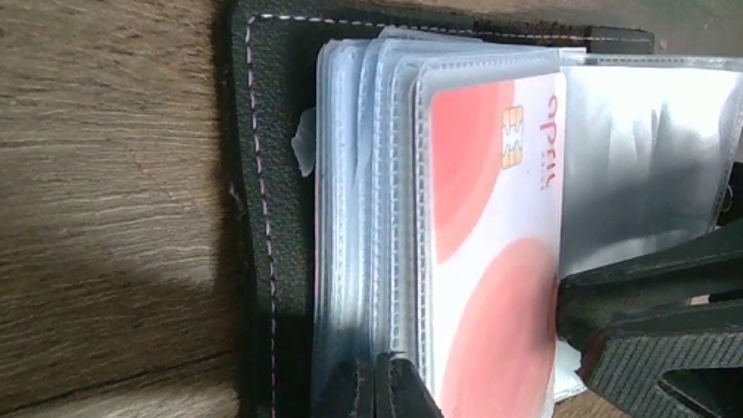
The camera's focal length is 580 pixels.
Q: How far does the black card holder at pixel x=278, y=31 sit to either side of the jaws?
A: left by 1.4 centimeters
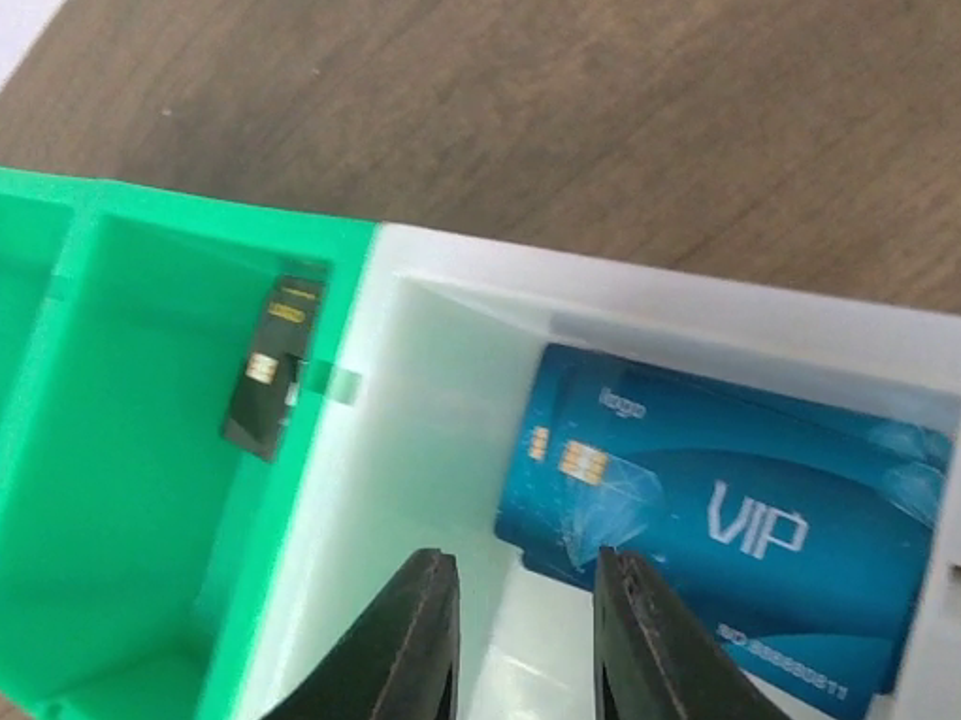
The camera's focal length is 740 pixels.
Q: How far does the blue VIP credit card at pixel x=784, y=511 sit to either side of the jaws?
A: right by 5.6 centimeters
